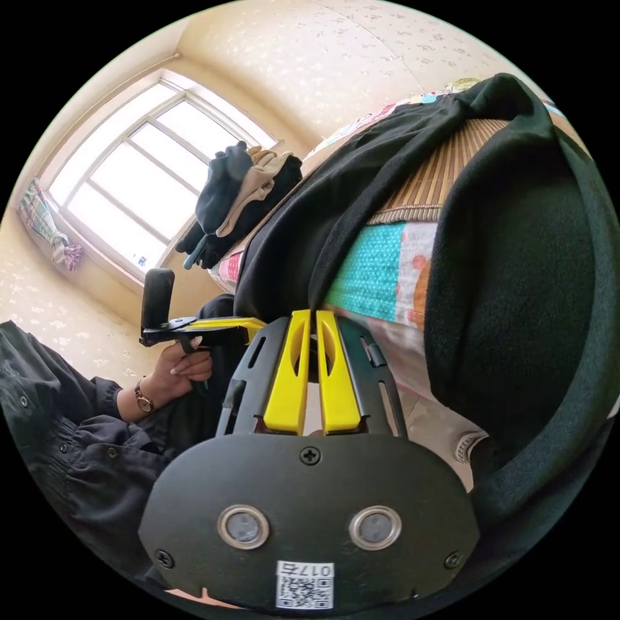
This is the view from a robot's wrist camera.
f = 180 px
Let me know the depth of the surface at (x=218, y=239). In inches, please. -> Depth: 24.0 inches.
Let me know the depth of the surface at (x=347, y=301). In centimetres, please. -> 14.5 centimetres, roughly.
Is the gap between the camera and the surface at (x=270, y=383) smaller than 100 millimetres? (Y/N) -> Y
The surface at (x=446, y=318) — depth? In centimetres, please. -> It's 8.3 centimetres away.
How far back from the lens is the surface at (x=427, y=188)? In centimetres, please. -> About 10.2 centimetres from the camera.
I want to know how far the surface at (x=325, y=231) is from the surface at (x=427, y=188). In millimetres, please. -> I'd say 96 millimetres.
